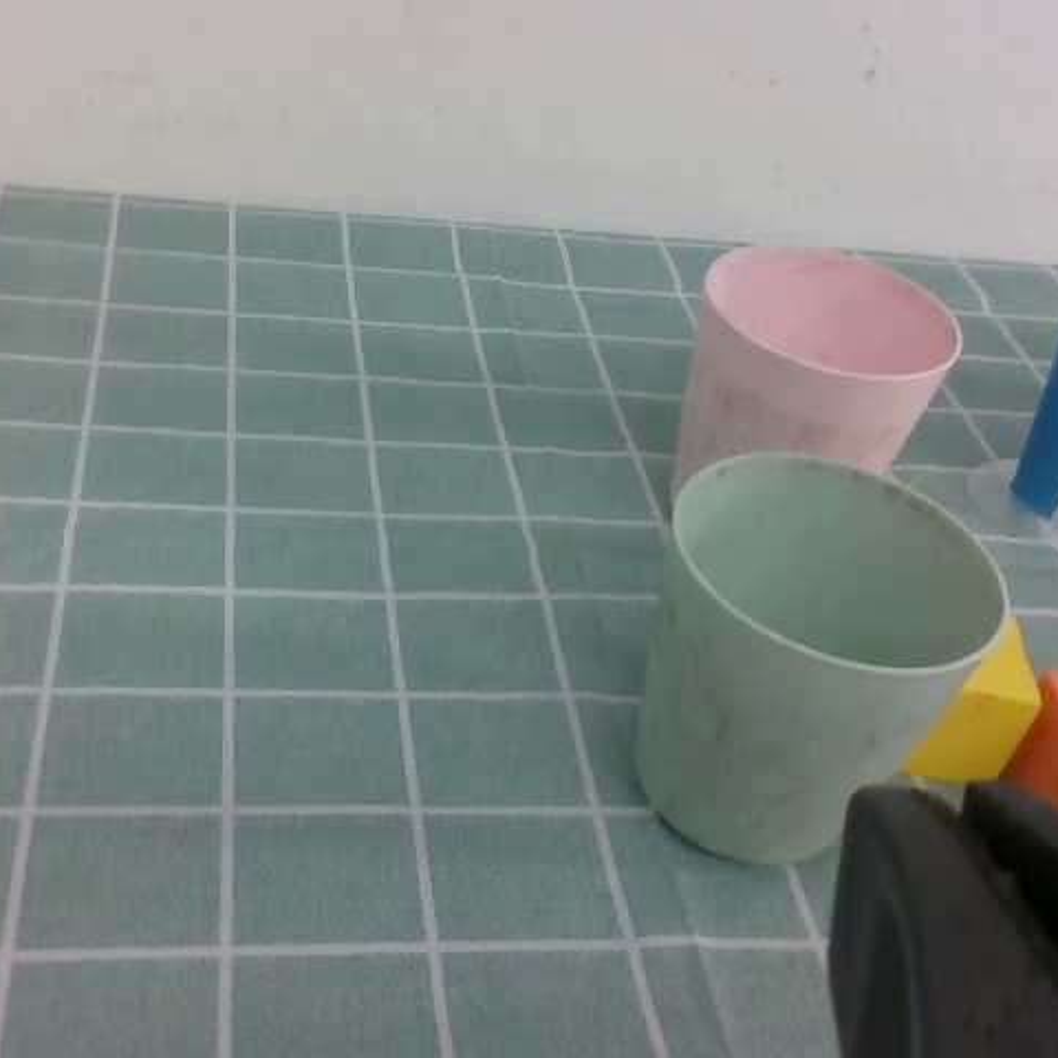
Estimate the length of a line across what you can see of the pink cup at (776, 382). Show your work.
True size ≈ 7.4 cm
Endpoints: (690, 372), (929, 402)
Apparent size = √((929 − 690)² + (402 − 372)²) = 241 px
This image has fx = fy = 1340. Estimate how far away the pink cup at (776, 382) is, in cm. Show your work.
Distance = focal length × true size ÷ apparent size = 1340 × 7.4 ÷ 241 = 41.1 cm
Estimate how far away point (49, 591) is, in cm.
40.3
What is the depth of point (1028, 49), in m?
0.62
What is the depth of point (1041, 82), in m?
0.64
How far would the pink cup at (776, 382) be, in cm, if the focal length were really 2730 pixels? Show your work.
Distance = focal length × true size ÷ apparent size = 2730 × 7.4 ÷ 241 = 83.8 cm
